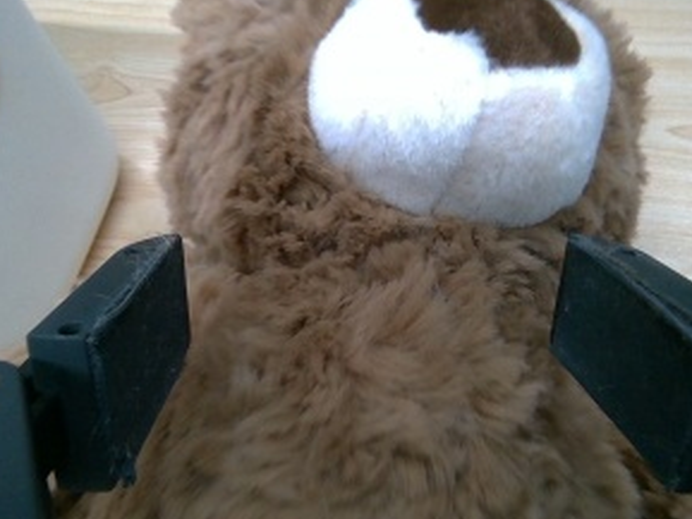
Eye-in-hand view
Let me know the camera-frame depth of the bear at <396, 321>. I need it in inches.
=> The camera is 4.1 in from the bear at <396, 321>.
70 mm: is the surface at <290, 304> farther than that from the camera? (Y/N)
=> Y
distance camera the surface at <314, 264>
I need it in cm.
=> The camera is 11.5 cm from the surface at <314, 264>.
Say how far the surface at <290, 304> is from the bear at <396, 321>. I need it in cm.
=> It's about 2.2 cm.
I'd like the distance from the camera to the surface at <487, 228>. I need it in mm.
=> Maybe 121 mm.
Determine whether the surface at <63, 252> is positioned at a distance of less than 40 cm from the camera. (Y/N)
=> Y
